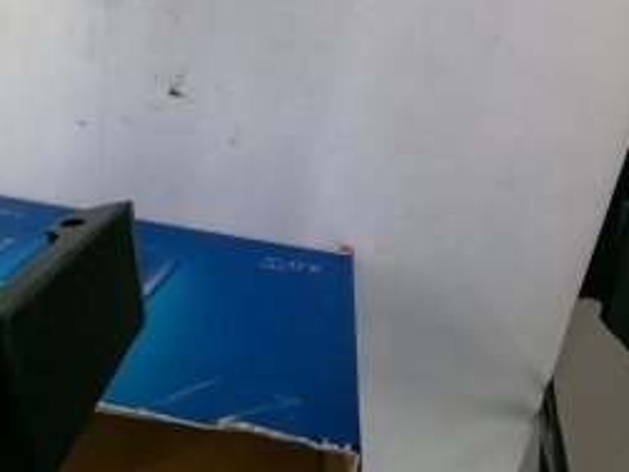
How far is the surface at (590, 21) from where the picture was taken, in inches? Tell me briefly.
=> Roughly 11.1 inches from the viewpoint.
Which is further into the scene, the blue box at (223, 328) or the surface at (415, 263)? Tell me briefly.
=> Looks like the surface at (415, 263).
